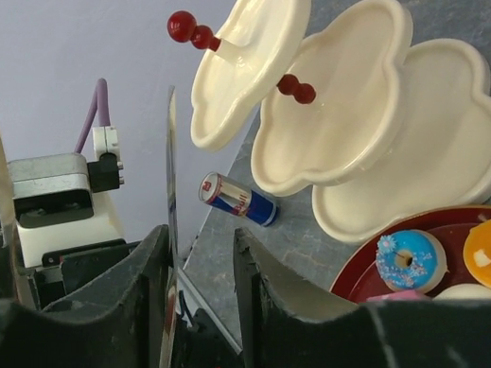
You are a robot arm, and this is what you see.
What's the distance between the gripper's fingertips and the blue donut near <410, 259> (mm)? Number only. 319
